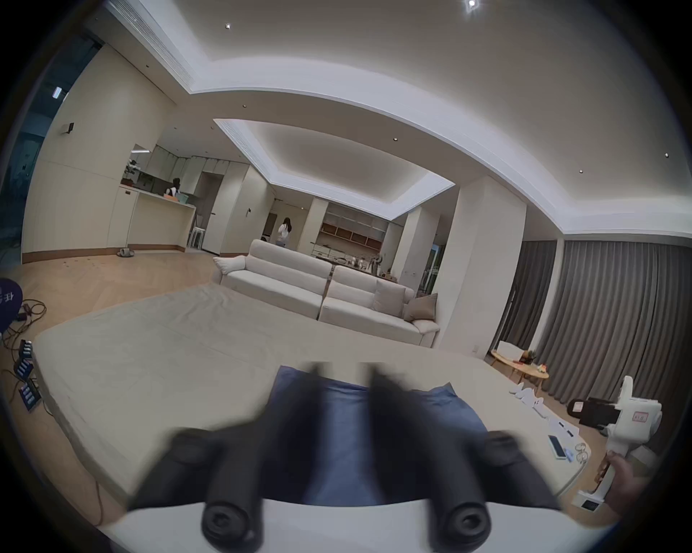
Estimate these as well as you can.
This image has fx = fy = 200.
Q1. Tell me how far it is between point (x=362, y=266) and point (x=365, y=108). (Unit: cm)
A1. 310.1 centimeters.

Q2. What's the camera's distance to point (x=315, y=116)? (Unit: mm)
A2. 1898 millimeters.

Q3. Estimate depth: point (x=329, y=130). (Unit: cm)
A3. 216.4 centimeters.

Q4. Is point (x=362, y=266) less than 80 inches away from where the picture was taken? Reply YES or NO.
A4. NO.

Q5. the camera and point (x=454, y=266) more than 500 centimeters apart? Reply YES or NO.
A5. NO.

